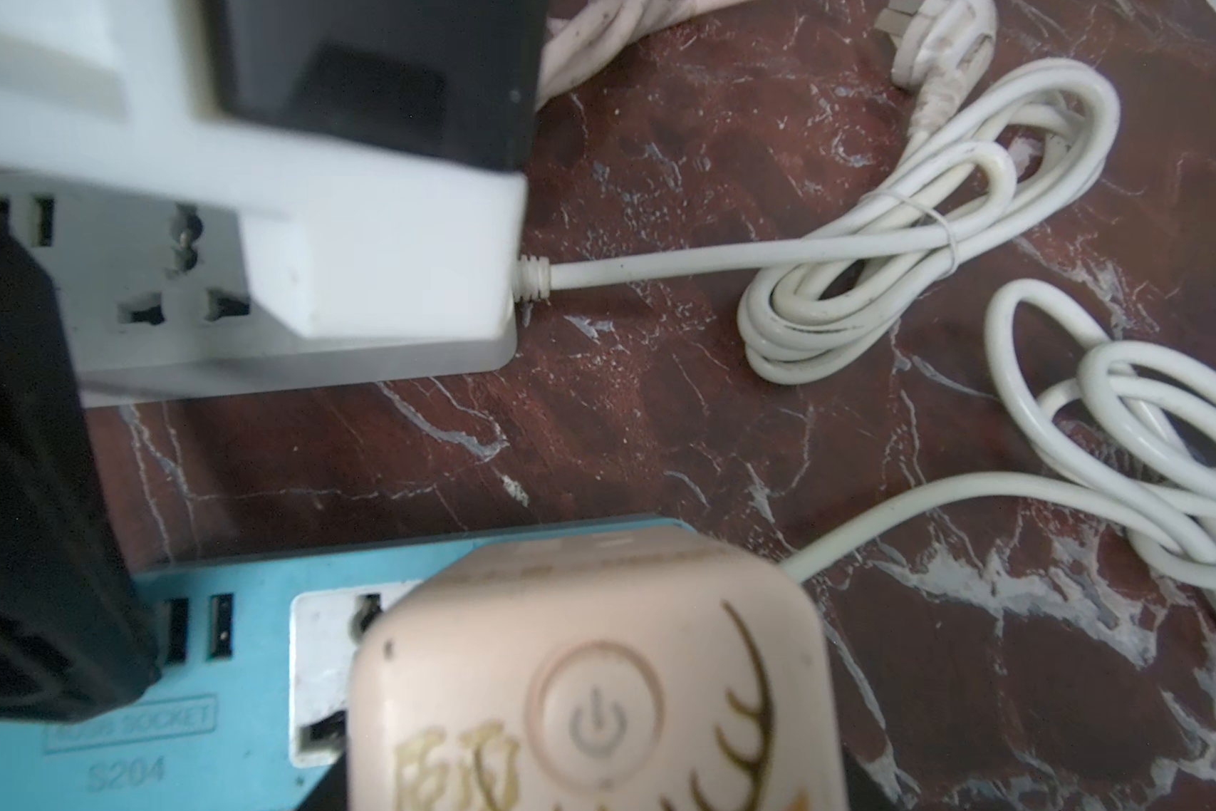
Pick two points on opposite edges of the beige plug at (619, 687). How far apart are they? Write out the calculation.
True size ≈ 5.4 cm
Edges: (350, 687), (830, 687)
Apparent size = 830 - 350 = 480 px
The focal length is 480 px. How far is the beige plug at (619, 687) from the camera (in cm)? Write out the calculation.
Distance = focal length * true size / apparent size = 480 * 5.4 / 480 = 5.4 cm
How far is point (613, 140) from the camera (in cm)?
17.8
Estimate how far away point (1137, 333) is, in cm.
19.8
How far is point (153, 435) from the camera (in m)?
0.140
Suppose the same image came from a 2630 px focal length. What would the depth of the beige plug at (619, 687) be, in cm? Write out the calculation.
Distance = focal length * true size / apparent size = 2630 * 5.4 / 480 = 29.6 cm
